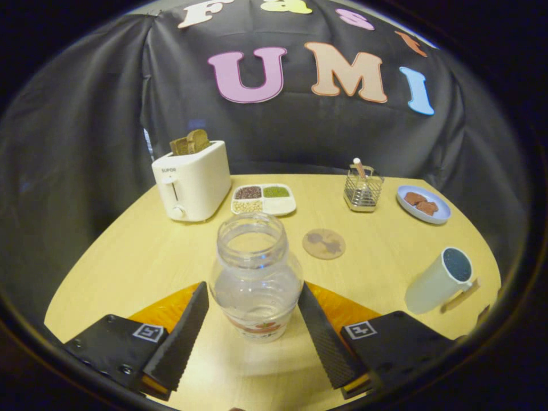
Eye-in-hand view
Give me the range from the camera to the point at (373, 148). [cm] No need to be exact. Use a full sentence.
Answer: Measured from the camera, the point at (373, 148) is 67cm away.
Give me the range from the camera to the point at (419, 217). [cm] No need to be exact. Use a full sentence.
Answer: Measured from the camera, the point at (419, 217) is 39cm away.
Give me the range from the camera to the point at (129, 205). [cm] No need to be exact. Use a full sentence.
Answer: Measured from the camera, the point at (129, 205) is 65cm away.
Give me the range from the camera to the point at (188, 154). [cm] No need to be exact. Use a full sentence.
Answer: Measured from the camera, the point at (188, 154) is 33cm away.
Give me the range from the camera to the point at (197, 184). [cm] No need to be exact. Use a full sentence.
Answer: Measured from the camera, the point at (197, 184) is 34cm away.
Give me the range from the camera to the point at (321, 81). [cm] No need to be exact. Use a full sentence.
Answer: Measured from the camera, the point at (321, 81) is 53cm away.
